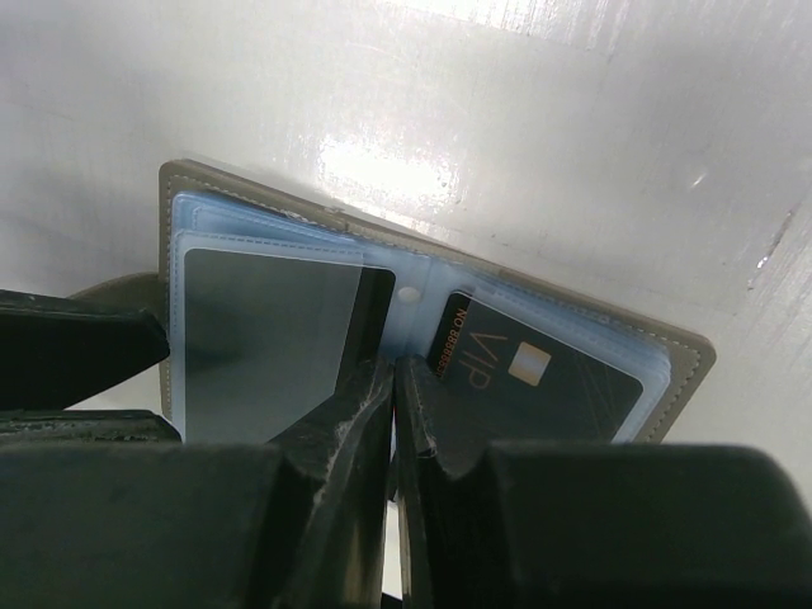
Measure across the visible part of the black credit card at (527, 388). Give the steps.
Physical size ≈ 5.3 cm
Opposite edges: (434, 342), (616, 432)
Size in pixels = √((616 - 434)² + (432 - 342)²) = 203 px
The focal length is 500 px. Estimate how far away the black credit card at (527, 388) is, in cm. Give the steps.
Distance = focal length × physical size / size in pixels = 500 × 5.3 / 203 = 13.1 cm
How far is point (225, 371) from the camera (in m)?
0.156
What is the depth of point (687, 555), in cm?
2.9
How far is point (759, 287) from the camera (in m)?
0.116
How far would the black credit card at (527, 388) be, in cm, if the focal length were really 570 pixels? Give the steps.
Distance = focal length × physical size / size in pixels = 570 × 5.3 / 203 = 14.9 cm
